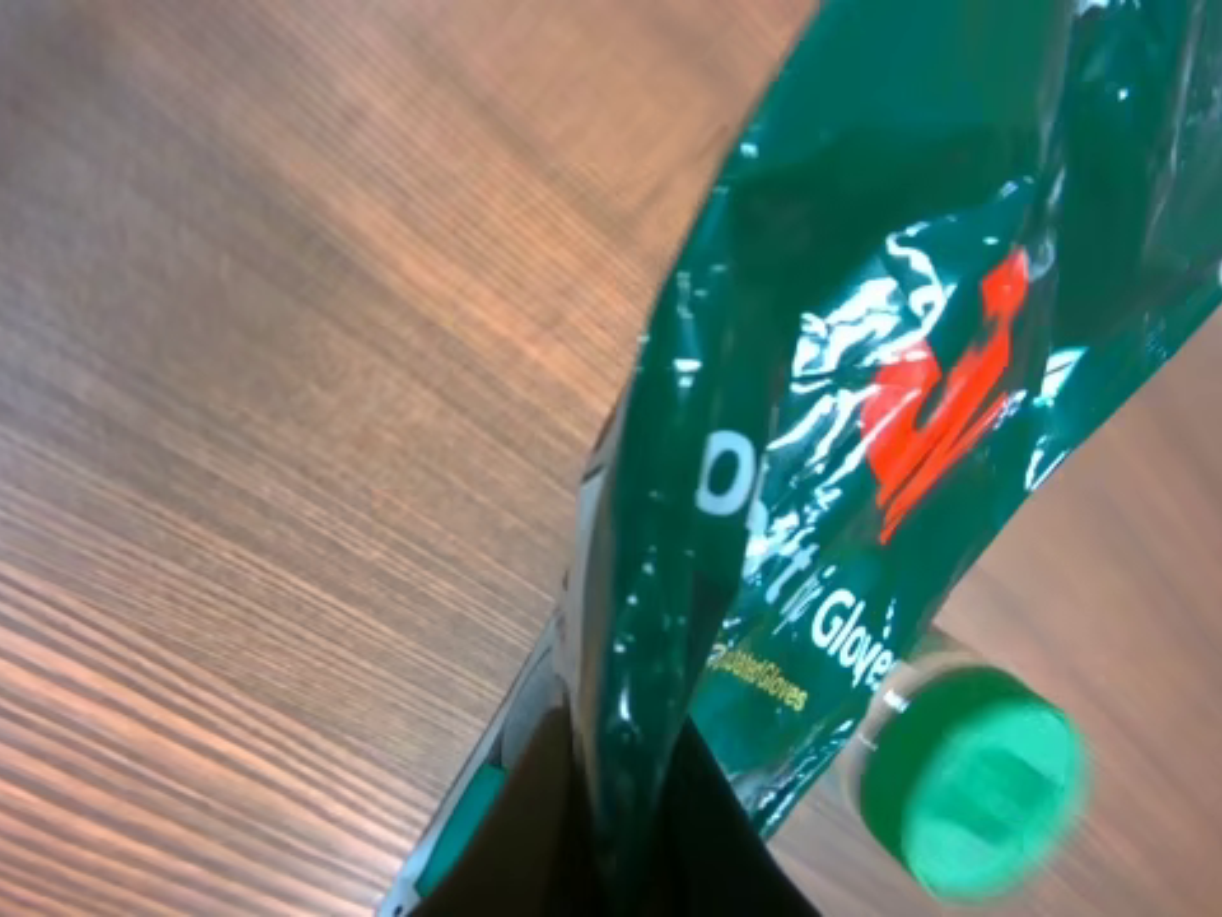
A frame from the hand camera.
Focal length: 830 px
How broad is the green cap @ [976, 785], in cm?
Something like 6.1cm.
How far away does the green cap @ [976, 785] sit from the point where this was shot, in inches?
About 9.0in from the camera.
